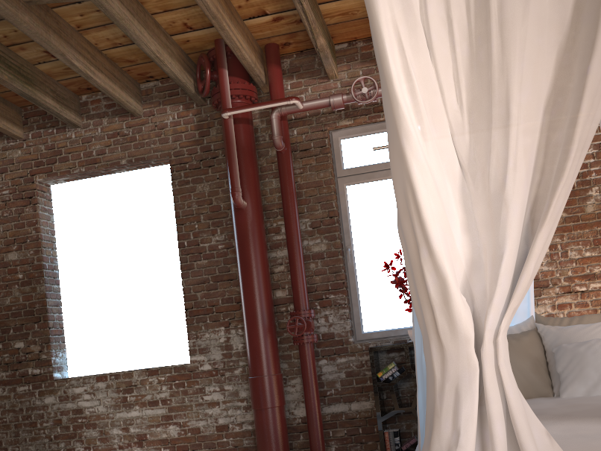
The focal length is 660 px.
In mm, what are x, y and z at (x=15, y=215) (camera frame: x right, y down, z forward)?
(-2585, -76, 6171)

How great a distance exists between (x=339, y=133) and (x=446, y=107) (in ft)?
12.5

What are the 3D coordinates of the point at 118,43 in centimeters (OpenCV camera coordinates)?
(-141, -139, 535)

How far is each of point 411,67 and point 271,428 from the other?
379cm

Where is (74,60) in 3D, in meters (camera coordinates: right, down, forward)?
(-1.63, -1.18, 5.01)

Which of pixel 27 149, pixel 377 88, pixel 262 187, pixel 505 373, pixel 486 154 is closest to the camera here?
pixel 505 373

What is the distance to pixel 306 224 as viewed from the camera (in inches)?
217

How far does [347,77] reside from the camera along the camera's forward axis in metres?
5.62

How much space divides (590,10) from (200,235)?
170 inches

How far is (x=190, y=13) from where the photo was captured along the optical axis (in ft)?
16.5

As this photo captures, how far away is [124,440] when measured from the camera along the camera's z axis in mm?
5616

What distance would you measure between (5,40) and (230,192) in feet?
6.47

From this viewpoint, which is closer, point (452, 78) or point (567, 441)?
point (452, 78)

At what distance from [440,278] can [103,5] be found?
3417 millimetres

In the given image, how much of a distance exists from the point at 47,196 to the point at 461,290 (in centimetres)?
531

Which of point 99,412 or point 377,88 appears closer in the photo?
point 377,88

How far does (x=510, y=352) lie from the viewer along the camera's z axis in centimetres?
352

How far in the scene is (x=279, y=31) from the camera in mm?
5391

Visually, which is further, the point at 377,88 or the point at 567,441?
the point at 377,88

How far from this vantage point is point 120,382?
18.7ft

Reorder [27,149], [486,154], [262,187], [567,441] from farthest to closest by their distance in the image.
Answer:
[27,149]
[262,187]
[567,441]
[486,154]

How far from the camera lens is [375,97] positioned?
5.05 m

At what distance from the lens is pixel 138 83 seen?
6.02 meters
